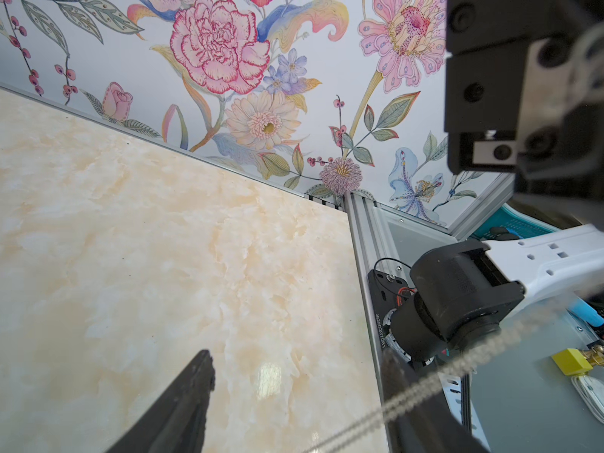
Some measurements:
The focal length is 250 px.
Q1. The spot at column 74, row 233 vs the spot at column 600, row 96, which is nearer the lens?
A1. the spot at column 600, row 96

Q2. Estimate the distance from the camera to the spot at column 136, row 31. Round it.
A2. 40 cm

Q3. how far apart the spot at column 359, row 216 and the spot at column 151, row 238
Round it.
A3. 37 cm

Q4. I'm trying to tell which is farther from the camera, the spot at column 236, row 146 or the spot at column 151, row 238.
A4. the spot at column 236, row 146

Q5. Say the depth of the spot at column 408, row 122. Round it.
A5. 48 cm

